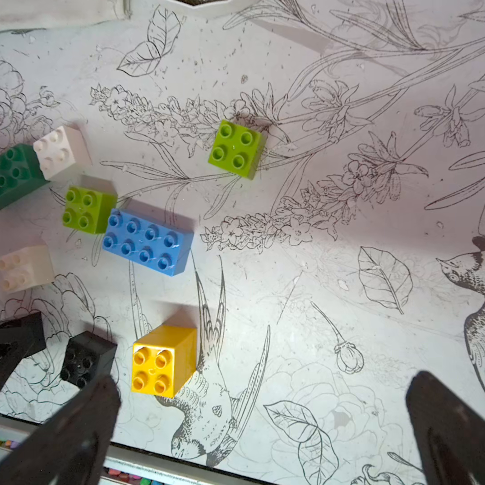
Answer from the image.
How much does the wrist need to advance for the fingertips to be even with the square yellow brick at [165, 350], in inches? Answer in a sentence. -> Ignoring sideways offset, the square yellow brick at [165, 350] is ahead of the fingertips along the gripper's pointing direction by 3.4 inches.
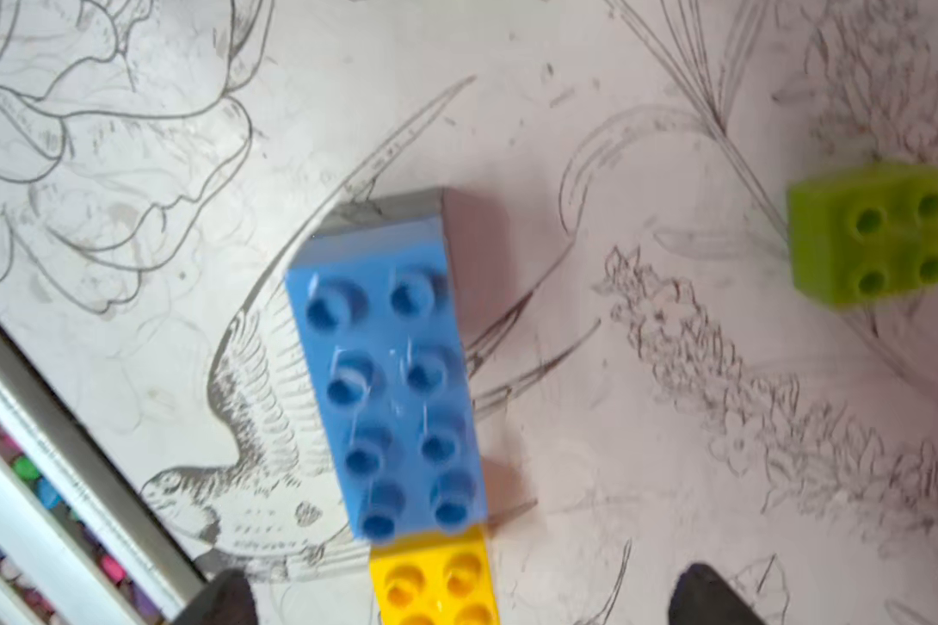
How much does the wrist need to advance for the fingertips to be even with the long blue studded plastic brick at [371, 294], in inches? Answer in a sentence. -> Ignoring sideways offset, the long blue studded plastic brick at [371, 294] is ahead of the fingertips along the gripper's pointing direction by 1.4 inches.
